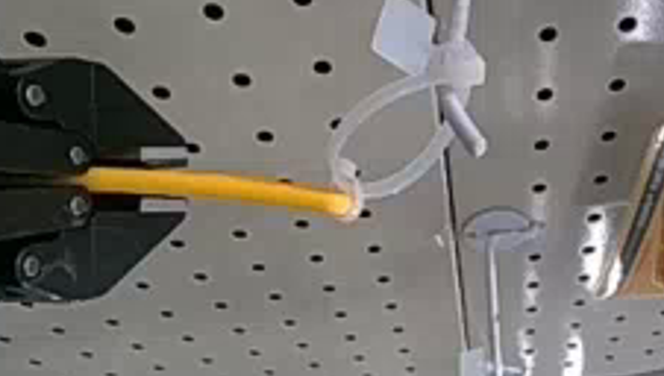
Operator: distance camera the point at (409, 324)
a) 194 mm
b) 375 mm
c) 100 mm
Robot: b)
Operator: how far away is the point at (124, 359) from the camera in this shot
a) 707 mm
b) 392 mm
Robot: b)
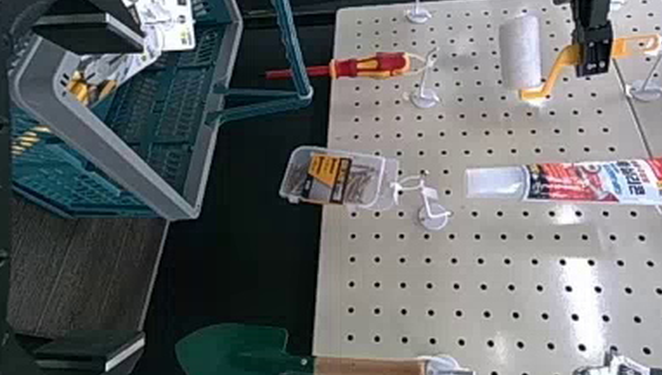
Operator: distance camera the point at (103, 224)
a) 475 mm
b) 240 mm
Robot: a)
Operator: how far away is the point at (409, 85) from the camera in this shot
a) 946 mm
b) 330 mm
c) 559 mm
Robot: c)
